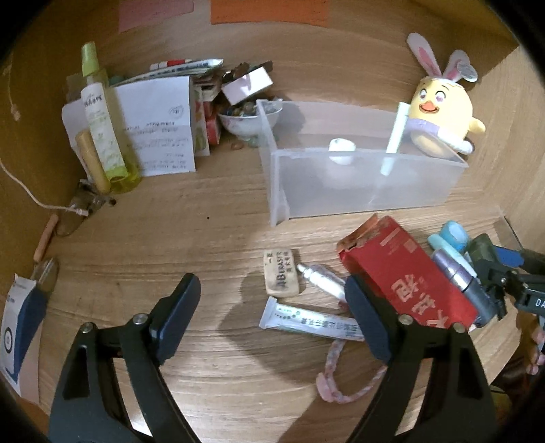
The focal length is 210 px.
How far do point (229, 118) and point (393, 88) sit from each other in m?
0.361

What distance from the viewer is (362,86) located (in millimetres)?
336

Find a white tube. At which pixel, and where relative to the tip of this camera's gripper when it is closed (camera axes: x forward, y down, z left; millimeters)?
[313,321], offset (-8, 31, -27)

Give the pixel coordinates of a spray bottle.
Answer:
[98,112]

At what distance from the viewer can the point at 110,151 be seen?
196 mm

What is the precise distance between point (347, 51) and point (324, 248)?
37.1 centimetres

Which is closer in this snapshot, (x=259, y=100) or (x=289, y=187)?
(x=289, y=187)

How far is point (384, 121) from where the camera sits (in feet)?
0.935

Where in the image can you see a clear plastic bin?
(368, 188)

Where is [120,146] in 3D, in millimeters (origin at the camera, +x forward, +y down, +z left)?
(204, -95, 194)

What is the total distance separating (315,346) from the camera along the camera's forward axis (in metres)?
0.123

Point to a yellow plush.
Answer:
(439,116)

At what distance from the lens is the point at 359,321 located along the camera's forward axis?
8.6cm

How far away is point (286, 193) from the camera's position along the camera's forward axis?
0.174 m

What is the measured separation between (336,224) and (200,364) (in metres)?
0.173

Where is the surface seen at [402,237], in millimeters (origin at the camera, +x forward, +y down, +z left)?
(145, 14, -105)

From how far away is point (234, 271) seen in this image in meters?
0.166

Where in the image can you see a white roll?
(342, 147)

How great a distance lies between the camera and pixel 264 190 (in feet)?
0.777

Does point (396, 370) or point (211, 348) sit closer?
point (396, 370)

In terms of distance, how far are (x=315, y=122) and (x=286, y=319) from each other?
0.266 meters

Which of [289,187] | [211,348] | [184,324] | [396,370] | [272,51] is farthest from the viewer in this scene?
[272,51]

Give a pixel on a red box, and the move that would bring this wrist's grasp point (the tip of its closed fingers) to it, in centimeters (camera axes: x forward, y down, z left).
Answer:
(408, 272), offset (0.0, 0.4, -10.3)
